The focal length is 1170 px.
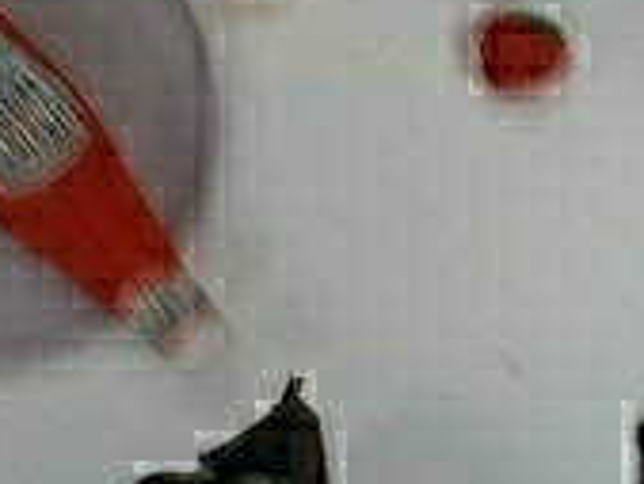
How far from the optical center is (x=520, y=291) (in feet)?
1.92

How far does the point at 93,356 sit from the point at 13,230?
0.07m

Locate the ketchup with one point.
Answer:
[20, 165]

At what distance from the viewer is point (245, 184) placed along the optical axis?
573 millimetres

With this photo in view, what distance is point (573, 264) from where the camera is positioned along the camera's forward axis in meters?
0.59

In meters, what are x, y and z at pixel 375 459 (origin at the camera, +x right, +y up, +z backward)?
(0.026, -0.106, -0.576)

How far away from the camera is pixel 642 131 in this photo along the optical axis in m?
0.59

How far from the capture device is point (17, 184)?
524mm

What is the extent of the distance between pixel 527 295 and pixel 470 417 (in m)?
0.07

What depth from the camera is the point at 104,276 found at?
54.0cm

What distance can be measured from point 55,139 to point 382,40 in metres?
0.17

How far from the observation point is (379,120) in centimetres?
57.9

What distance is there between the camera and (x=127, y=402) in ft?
1.86

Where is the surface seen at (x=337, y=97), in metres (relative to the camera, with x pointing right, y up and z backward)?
(0.007, 0.071, -0.577)

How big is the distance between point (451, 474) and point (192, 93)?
0.22m
